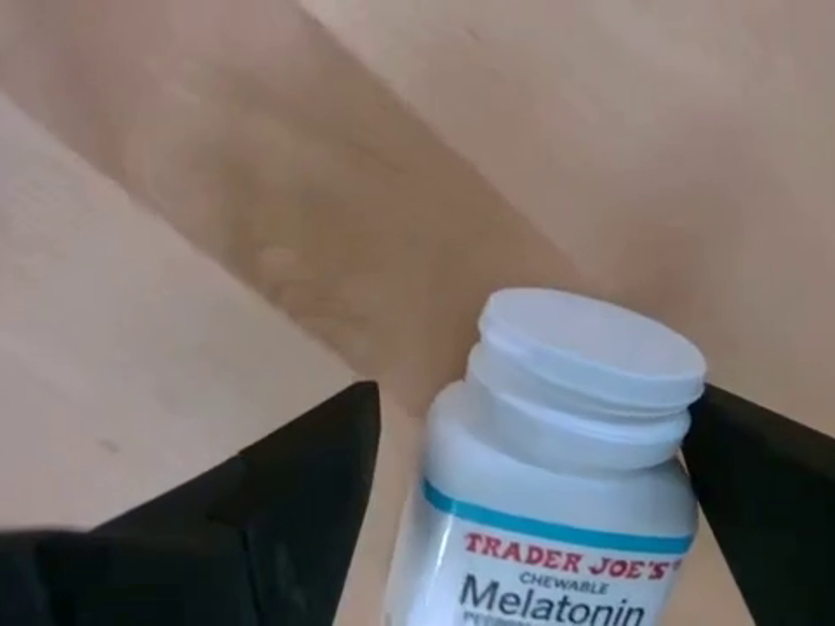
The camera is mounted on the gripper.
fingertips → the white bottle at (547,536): 1.0 in.
